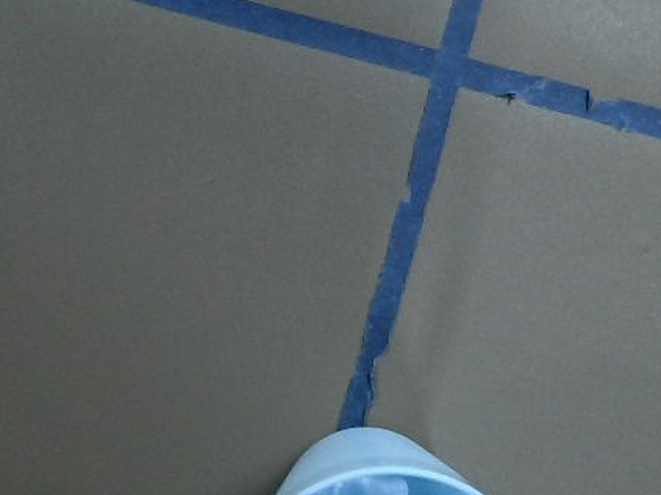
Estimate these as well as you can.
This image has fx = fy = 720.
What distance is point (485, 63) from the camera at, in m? 0.250 meters
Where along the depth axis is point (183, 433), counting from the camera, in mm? 247 millimeters
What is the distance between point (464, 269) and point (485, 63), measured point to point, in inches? 2.8 inches
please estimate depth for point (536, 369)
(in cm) 24.9 centimeters
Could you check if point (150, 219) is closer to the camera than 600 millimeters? yes
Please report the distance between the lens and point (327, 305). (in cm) 24.8 centimeters
